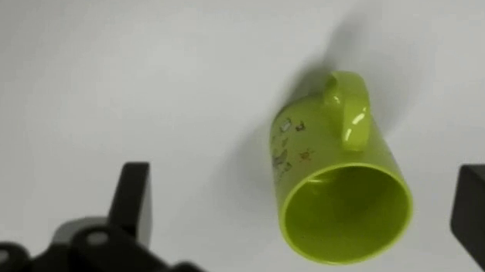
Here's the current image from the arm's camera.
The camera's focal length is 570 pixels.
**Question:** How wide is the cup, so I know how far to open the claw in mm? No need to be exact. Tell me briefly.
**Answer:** In reality, the cup is 78 mm wide.

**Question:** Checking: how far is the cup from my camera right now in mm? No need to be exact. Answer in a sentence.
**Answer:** Judging by eye, the cup is 433 mm from the camera.

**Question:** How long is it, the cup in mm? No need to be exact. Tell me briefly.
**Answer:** Lengthwise, the cup comes in at around 121 mm.

